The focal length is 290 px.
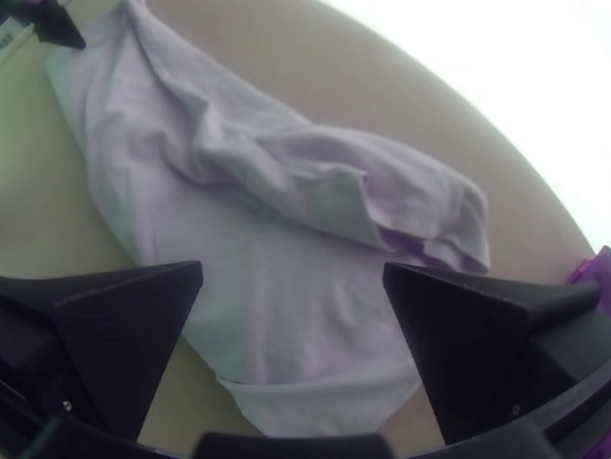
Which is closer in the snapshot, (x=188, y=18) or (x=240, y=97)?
(x=240, y=97)

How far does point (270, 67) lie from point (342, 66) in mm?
76

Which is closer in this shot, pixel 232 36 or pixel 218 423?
pixel 218 423

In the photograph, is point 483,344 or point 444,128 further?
point 444,128

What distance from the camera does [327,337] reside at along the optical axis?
19.2 centimetres

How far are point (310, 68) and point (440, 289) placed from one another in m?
0.266

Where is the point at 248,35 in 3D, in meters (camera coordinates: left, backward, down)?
(0.065, -0.273, -0.219)

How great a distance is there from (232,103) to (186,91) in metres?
0.056

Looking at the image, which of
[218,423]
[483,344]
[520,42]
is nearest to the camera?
[483,344]

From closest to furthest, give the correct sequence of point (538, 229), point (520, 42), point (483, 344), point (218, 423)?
point (483, 344), point (218, 423), point (538, 229), point (520, 42)

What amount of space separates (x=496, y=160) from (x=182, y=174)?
306 mm

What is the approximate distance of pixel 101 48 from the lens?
0.262 meters

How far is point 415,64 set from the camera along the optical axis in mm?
274

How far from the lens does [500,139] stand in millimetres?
261

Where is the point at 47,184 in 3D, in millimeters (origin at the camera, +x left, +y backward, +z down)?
(287, -226, -40)

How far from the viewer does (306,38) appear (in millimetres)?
274

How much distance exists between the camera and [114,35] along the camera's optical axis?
27.2 centimetres

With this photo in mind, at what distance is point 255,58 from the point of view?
0.266m

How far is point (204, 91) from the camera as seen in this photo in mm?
234

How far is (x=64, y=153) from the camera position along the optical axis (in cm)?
23.2

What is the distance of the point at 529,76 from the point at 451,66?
16.6 cm

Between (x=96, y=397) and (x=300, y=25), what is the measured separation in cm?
36.4

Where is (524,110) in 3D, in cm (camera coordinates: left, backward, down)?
(-28.9, -27.5, -14.3)
